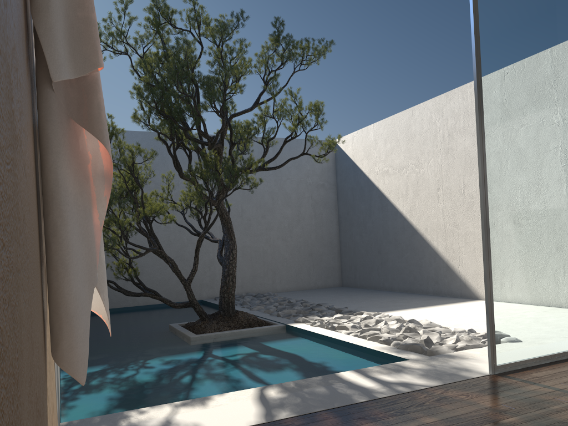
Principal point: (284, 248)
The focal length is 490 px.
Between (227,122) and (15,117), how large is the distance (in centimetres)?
431

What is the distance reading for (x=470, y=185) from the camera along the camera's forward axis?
6.27 meters

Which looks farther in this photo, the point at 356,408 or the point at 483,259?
the point at 483,259

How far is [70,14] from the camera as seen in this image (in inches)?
43.0

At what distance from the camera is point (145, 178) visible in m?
5.39

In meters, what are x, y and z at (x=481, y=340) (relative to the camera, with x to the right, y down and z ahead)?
(1.51, 0.70, 3.75)

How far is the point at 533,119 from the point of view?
304cm

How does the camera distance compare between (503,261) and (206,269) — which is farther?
(206,269)

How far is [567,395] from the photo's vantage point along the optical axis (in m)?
2.39

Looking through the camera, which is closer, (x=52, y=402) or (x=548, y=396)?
(x=52, y=402)

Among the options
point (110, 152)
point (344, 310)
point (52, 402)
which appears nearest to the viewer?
point (110, 152)

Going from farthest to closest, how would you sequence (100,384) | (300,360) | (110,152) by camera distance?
(300,360) → (100,384) → (110,152)

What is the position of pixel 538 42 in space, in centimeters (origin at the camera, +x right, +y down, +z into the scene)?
(159, -129, 307)

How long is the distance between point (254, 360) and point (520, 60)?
2.71m

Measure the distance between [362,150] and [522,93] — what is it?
546 cm

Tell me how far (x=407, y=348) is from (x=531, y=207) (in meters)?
1.29

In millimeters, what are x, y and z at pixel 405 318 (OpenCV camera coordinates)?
(1247, 721, 5048)

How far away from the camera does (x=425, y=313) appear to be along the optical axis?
5.35m

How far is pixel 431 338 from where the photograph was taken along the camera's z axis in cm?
386

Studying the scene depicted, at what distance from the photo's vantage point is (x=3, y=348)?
338 millimetres

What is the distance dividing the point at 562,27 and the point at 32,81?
3273mm

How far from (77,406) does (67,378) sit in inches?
30.7

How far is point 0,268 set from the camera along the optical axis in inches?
13.7
